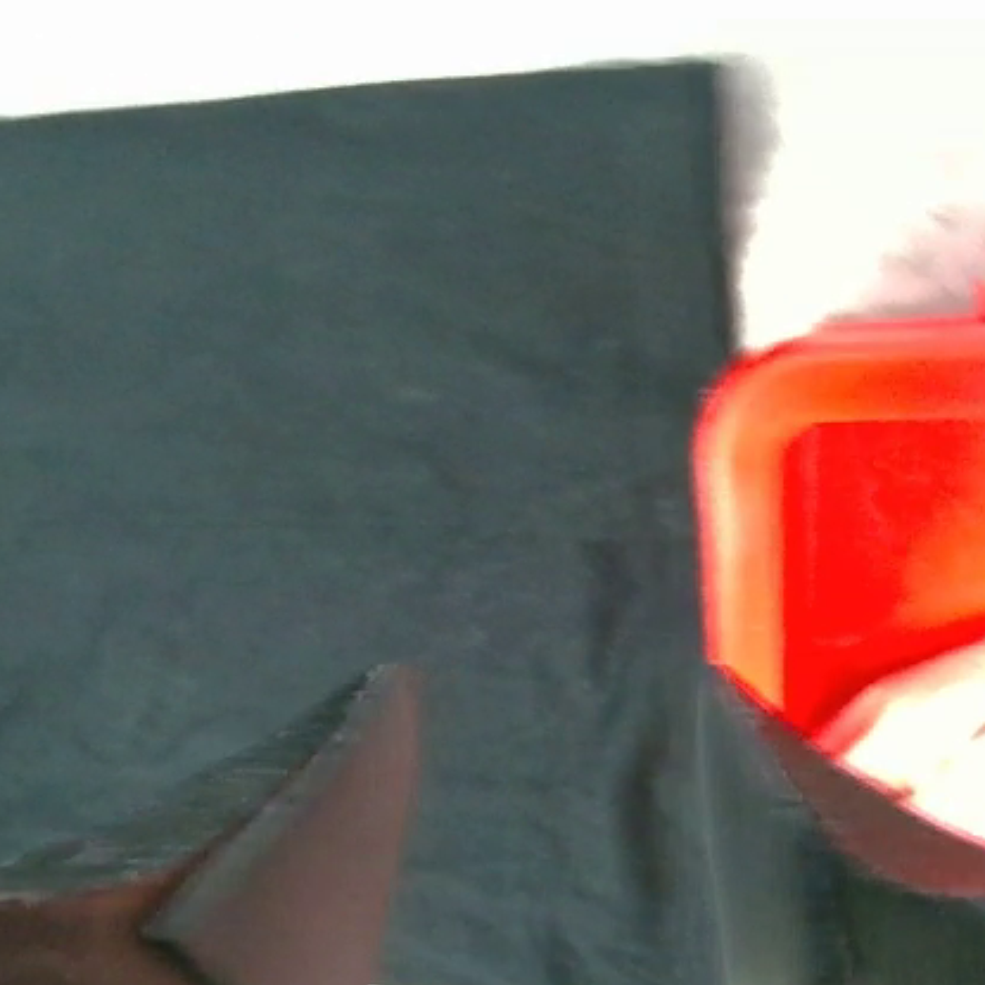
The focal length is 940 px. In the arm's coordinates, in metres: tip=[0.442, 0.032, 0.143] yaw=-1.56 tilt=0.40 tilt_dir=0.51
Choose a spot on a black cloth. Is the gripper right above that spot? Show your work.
Black cloth: at (219, 409)
Going straight down, the gripper lands at: (660, 407)
Offset right in the image ≈ -0.134 m
Offset up in the image ≈ -0.010 m
Image right, in the arm's axes = (cos(yaw), sin(yaw)) = (cos(-1.56), sin(-1.56)) = (0.011, -1.000)
Image up, in the arm's axes = (-sin(yaw), cos(yaw)) = (1.000, 0.011)
Move = offset right × image right + offset up × image up = -0.134 × (0.011, -1.000) + (-0.010) × (1.000, 0.011) = (-0.011, 0.134) m
Goal = tip + move = (0.442, 0.032) + (-0.011, 0.134) = (0.431, 0.166) m
Distance to move = √((-0.011)² + 0.134²) = 0.134 m
Lined up (within 0.02 m)? 0.134 ≥ 0.02, so no
